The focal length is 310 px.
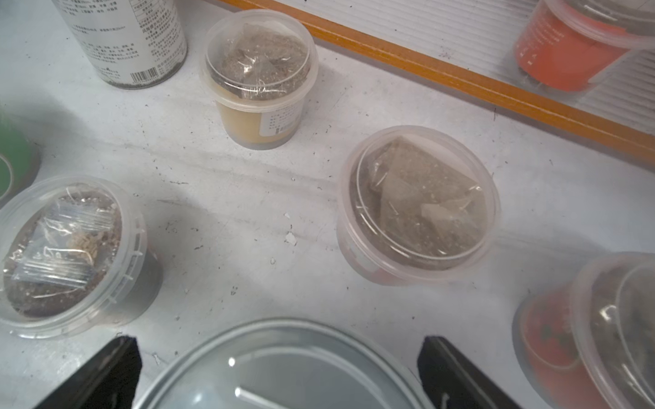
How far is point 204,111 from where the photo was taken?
0.238 meters

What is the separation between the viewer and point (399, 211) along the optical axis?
6.27 inches

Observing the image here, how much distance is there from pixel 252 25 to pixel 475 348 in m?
0.234

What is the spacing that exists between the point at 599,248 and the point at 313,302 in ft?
0.639

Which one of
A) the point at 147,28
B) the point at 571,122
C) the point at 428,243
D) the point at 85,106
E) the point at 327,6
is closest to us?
the point at 428,243

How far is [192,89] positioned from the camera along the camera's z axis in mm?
245

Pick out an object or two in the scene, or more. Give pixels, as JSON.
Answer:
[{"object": "can", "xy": [280, 387]}]

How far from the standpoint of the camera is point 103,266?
12.8 centimetres

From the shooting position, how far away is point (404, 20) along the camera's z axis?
315 millimetres

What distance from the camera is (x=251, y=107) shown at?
179 millimetres

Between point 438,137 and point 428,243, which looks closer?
point 428,243

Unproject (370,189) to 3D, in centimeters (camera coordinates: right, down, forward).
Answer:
(2.1, -0.8, 16.1)

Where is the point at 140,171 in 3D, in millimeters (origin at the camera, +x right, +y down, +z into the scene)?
(-140, -23, 208)

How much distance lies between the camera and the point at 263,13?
20.3 cm

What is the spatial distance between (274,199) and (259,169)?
0.085ft

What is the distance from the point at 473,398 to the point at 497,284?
0.498ft

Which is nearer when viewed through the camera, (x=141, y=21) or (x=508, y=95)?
(x=141, y=21)

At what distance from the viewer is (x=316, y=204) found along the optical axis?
220 mm
